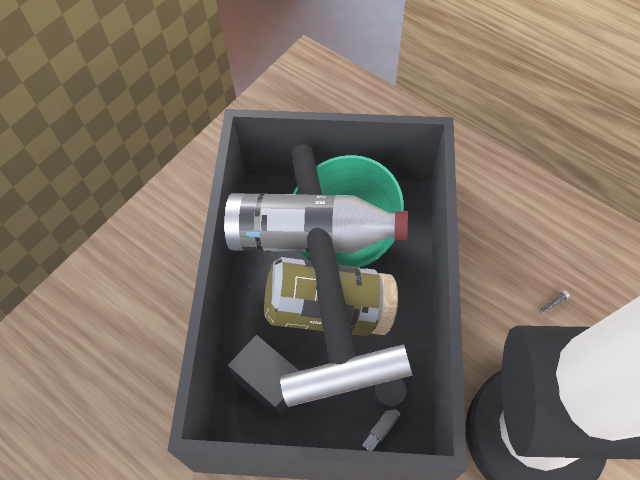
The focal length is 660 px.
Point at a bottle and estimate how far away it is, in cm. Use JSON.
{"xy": [305, 215], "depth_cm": 66.1}
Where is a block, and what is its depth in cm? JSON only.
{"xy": [262, 374], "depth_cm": 66.5}
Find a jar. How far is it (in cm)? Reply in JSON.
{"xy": [302, 300], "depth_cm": 61.8}
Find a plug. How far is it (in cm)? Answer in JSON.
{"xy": [381, 429], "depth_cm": 67.9}
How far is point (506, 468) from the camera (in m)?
0.64
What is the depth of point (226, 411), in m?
0.71
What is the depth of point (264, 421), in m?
0.70
